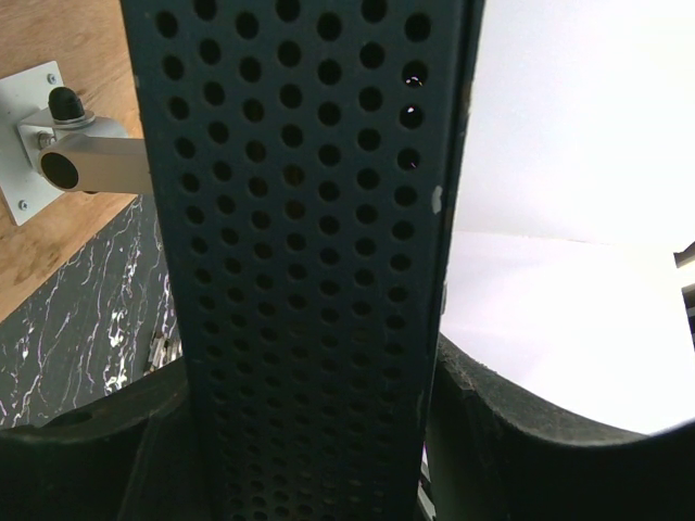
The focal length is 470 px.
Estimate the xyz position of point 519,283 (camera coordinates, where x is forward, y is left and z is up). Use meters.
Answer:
(1.071, -0.390, -0.053)

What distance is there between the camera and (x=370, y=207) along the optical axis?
65 millimetres

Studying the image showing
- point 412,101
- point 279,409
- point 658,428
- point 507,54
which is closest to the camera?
point 412,101

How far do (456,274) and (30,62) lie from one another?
91.7 cm

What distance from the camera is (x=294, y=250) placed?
0.227ft

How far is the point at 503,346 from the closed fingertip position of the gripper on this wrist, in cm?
95.3

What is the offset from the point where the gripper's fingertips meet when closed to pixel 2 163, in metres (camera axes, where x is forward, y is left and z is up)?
(0.180, 0.242, 0.089)

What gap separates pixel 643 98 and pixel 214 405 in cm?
88.9

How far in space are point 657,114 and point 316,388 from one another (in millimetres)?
913

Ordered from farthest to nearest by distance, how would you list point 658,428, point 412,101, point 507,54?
point 658,428, point 507,54, point 412,101

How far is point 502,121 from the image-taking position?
0.835m

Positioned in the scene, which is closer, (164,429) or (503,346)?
(164,429)

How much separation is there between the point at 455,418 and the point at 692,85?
87.2 centimetres

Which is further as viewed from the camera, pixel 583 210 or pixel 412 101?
pixel 583 210

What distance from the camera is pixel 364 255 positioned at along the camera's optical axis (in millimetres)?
68

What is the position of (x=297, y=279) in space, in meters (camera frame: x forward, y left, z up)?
(0.071, 0.008, -0.003)

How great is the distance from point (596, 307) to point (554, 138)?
403 millimetres

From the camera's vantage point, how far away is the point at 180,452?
0.079 metres

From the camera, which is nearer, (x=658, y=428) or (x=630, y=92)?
(x=630, y=92)

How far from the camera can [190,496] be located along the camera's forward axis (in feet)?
0.280

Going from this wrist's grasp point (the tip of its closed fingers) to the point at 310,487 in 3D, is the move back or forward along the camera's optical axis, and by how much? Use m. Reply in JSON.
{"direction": "back", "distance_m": 0.057}

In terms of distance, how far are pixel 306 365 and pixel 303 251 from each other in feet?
0.069

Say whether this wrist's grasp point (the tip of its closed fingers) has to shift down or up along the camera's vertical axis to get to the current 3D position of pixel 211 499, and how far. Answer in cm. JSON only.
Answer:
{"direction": "down", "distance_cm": 3.2}

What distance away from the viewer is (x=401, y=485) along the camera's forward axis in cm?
8.8

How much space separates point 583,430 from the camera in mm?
65

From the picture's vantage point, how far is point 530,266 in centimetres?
108.5

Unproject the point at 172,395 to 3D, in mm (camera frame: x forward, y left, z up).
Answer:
(83, 31, -24)
